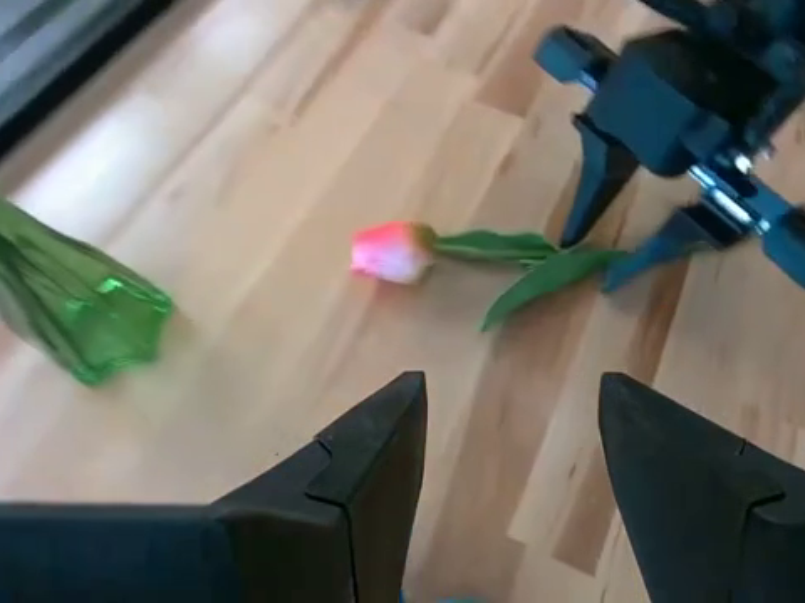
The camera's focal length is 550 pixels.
Operator: If we only count the gripper's forward direction, how far is the green vase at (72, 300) from the fingertips?
1) 14 cm
2) 33 cm
3) 22 cm
Robot: 1) 14 cm
Operator: Please report the left/right offset of the pink flower from the gripper.
1) 5 cm to the right
2) 5 cm to the left
Robot: 2) 5 cm to the left
Operator: Could you tell me how far to the left or right the green vase is from the fingers?
1) 20 cm to the right
2) 20 cm to the left
Robot: 2) 20 cm to the left
